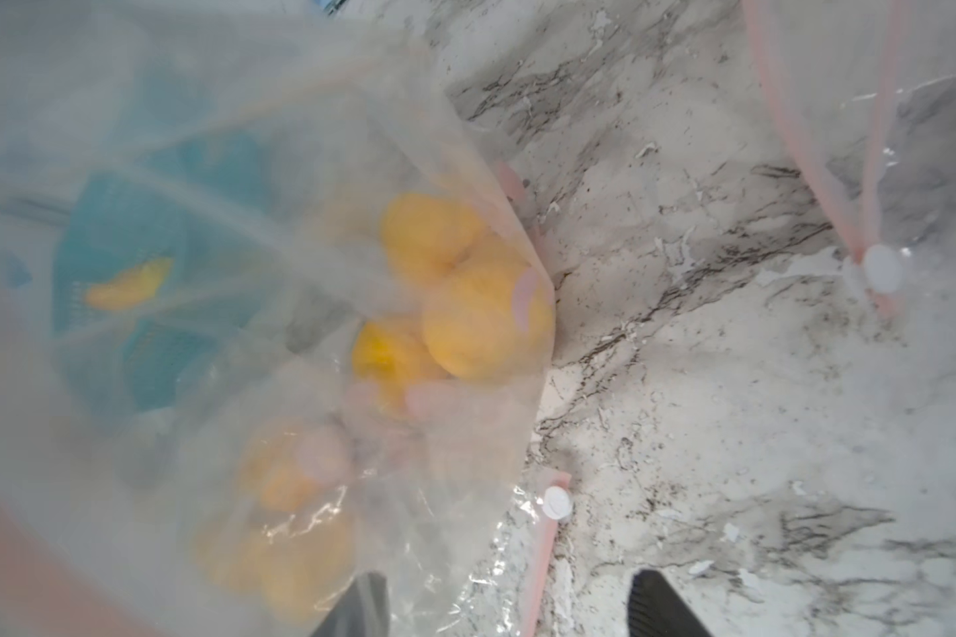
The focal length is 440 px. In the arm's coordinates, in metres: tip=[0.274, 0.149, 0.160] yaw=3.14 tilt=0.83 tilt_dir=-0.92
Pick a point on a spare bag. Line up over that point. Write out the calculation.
Spare bag: at (527, 611)
Spot straight below the gripper: (671, 499)
Error right in the picture: about -0.084 m
Error up in the picture: about -0.066 m
Picture right, in the arm's axes = (cos(yaw), sin(yaw)) = (cos(3.14), sin(3.14)) = (-1.000, 0.002)
Picture up, in the arm's axes = (-sin(yaw), cos(yaw)) = (-0.002, -1.000)
Move = error right * picture right + error up * picture up = -0.084 * (-1.000, 0.002) + (-0.066) * (-0.002, -1.000) = (0.084, 0.066) m
Goal = tip + move = (0.274, 0.149) + (0.084, 0.066) = (0.358, 0.215) m
Length of the move = sqrt(0.084^2 + 0.066^2) = 0.107 m
Lined up to begin with (within 0.02 m)? 0.107 >= 0.02, so no
